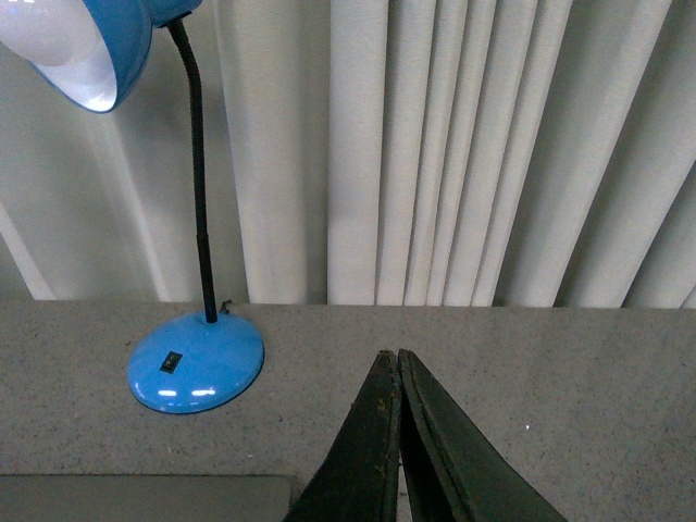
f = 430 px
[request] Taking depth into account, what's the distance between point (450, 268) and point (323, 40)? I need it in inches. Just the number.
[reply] 11.4
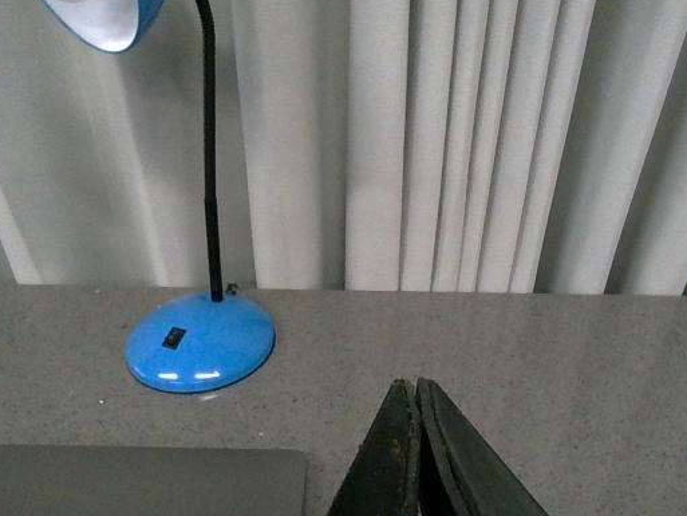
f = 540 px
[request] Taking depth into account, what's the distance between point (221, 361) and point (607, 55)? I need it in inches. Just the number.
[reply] 17.7
